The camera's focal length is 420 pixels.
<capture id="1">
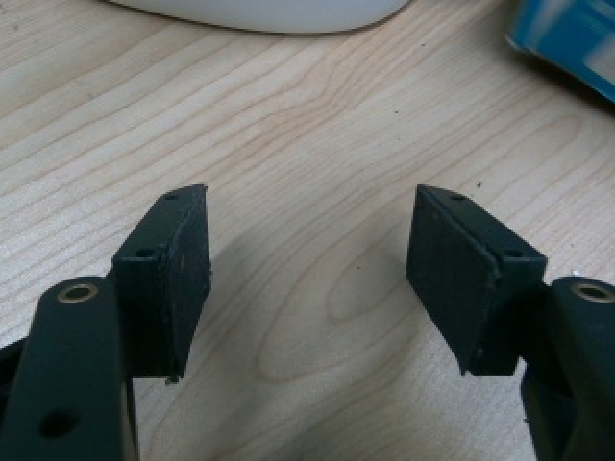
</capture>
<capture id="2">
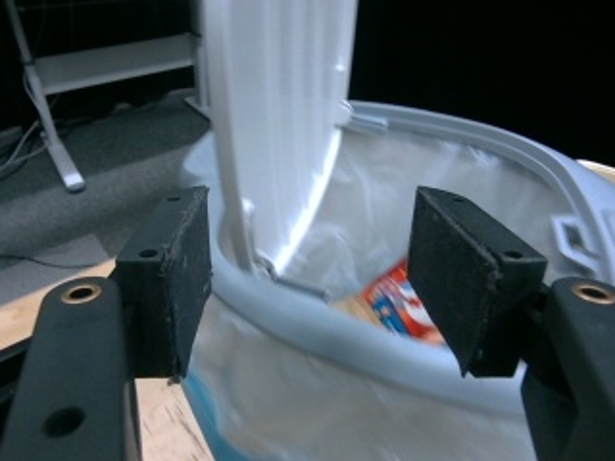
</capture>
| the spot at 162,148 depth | 192.2cm |
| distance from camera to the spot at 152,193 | 166.1cm |
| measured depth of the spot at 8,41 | 162.2cm |
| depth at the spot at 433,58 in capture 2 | 120.2cm |
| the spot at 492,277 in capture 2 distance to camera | 7.1cm |
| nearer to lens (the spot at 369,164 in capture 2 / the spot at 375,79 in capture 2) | the spot at 369,164 in capture 2 |
